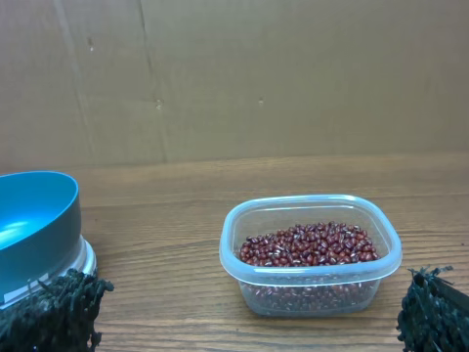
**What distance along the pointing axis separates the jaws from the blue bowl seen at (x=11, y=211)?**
9.5 in

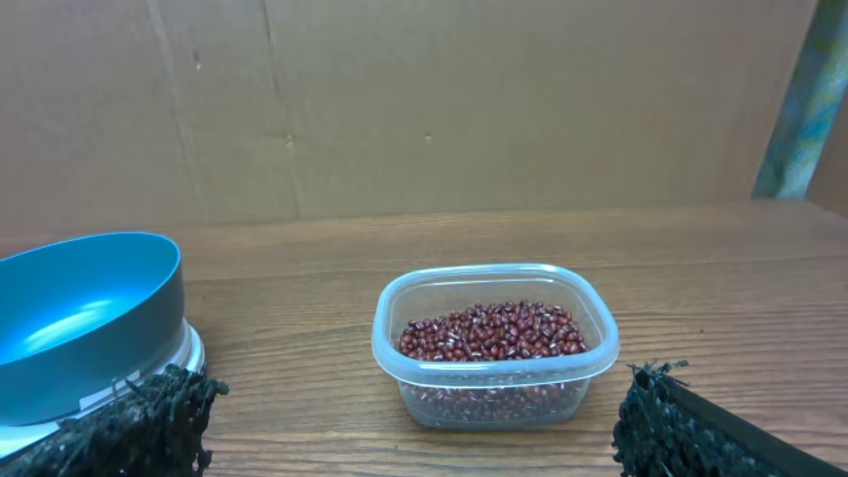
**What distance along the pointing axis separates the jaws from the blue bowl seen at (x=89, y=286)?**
9.5 in

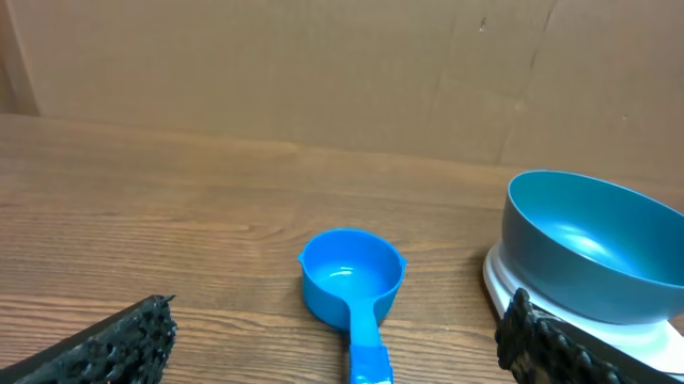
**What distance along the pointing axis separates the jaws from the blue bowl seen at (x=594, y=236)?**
9.3 in

